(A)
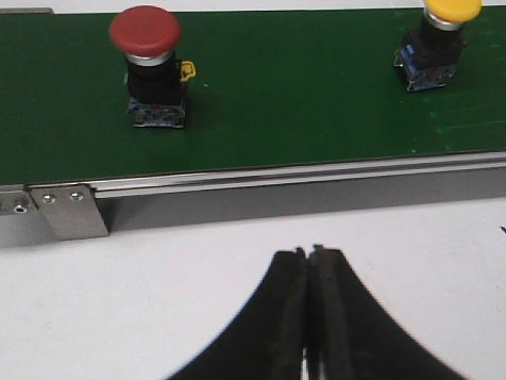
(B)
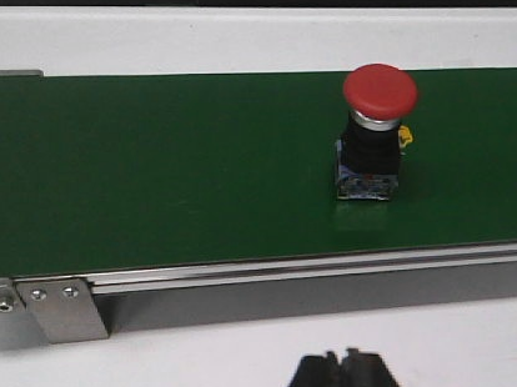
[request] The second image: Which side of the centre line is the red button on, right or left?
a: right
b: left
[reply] a
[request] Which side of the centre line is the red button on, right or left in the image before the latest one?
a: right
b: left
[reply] b
